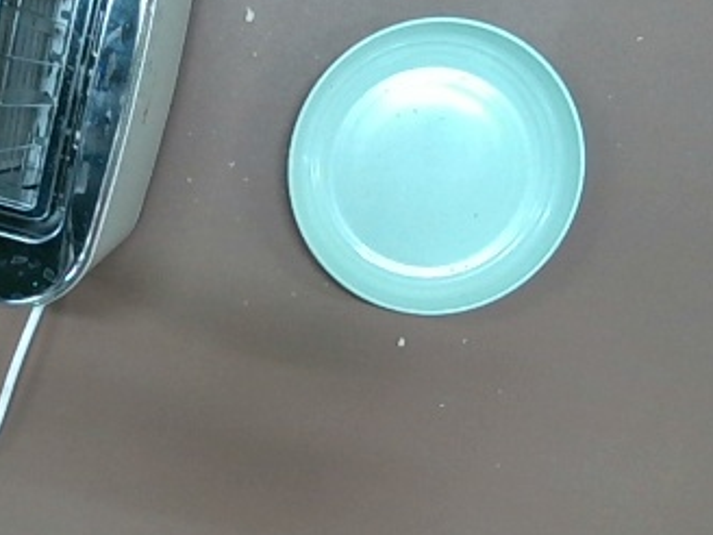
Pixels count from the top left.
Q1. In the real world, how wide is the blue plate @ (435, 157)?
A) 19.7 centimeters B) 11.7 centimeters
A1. A

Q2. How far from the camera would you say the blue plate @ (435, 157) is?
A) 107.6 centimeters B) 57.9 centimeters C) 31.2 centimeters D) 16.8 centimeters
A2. B

